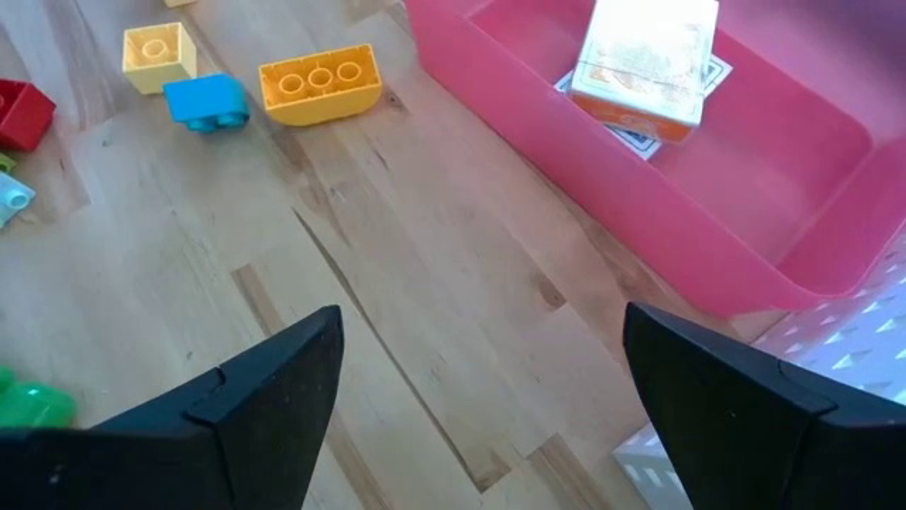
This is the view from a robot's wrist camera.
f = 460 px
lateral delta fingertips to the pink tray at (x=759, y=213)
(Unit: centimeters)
My estimate is 15.9cm right.
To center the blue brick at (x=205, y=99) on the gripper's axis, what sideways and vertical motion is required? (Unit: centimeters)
Move 13.8cm left and 4.7cm up.
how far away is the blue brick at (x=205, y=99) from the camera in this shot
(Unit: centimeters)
23.7cm from the camera.
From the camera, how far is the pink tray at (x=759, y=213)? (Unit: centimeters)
Estimated at 25.1cm.
